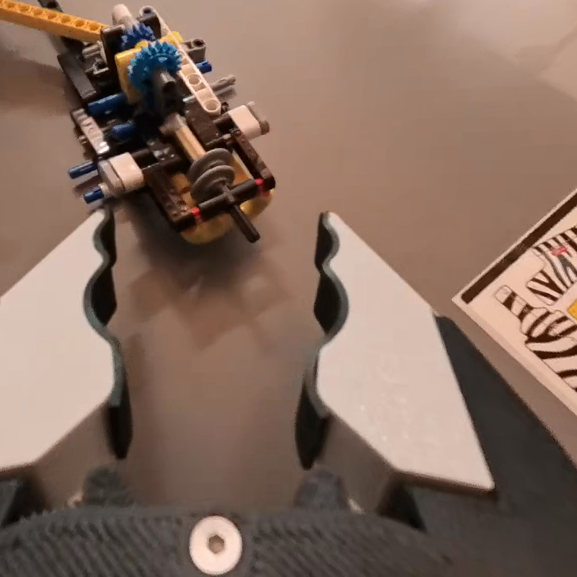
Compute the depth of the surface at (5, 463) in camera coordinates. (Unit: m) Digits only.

0.059

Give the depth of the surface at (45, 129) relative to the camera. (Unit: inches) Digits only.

7.6

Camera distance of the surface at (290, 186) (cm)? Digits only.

20.3

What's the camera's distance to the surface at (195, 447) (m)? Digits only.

0.155

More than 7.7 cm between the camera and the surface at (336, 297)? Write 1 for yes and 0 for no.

1

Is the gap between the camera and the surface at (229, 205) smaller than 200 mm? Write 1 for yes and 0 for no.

1

